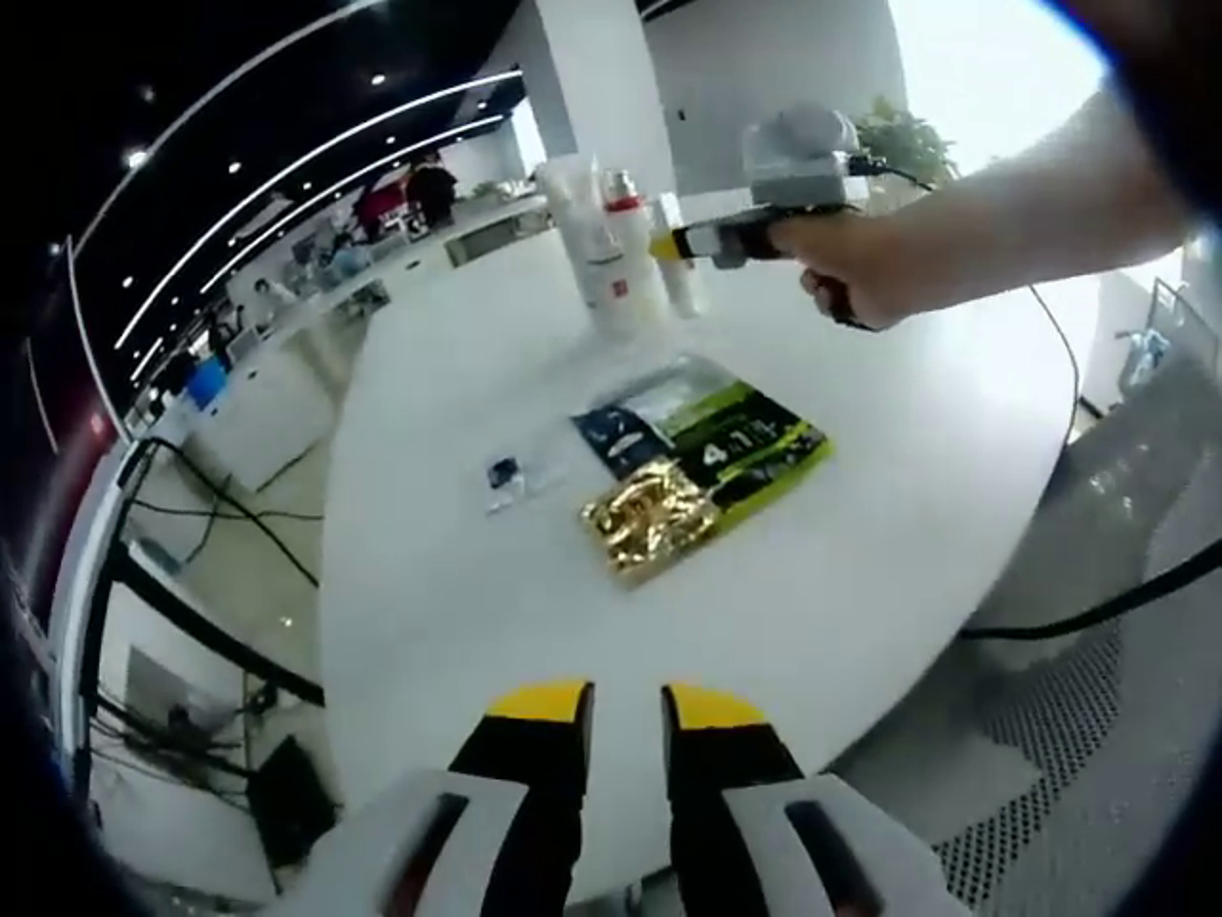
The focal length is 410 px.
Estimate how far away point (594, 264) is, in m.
0.30
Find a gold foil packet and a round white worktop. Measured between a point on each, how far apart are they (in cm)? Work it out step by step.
Gold foil packet: at (648, 516), depth ≈ 21.3 cm
Round white worktop: at (459, 554), depth ≈ 22.9 cm
Gap in the image plane ≈ 11.7 cm
Depth gap = 22.9 − 21.3 = 1.6 cm
Total distance = √(gap in the image plane² + depth gap²) = √(11.7² + 1.6²) = 11.8 cm
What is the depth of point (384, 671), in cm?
18.4
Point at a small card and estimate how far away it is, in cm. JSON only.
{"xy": [505, 478], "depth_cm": 26.4}
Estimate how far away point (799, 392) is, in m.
0.27
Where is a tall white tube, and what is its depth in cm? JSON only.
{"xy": [577, 220], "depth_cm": 28.9}
